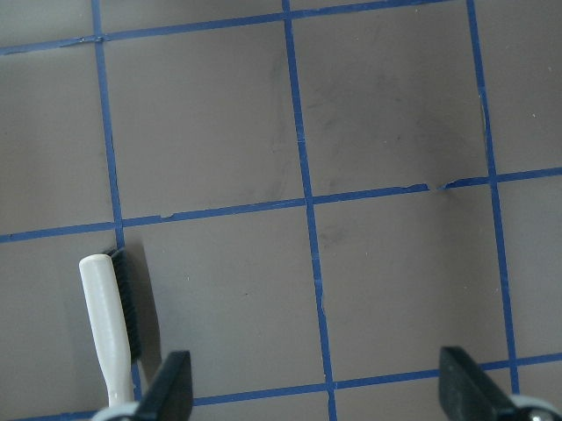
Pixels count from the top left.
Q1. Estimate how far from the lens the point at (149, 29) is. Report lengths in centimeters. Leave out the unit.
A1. 51.5

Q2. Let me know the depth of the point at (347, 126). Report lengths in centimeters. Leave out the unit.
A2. 52.0

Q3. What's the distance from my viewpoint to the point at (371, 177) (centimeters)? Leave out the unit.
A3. 52.1

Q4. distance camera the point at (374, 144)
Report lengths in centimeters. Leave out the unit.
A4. 52.0

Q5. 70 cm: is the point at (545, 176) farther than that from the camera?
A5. No.

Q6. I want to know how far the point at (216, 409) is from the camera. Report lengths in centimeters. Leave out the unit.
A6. 52.2

